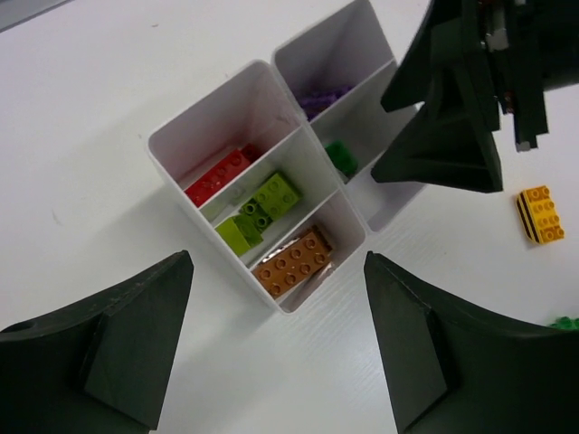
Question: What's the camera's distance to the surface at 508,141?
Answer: roughly 42.3 cm

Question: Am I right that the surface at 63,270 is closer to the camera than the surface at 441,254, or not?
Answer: yes

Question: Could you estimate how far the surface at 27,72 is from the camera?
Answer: roughly 32.2 cm

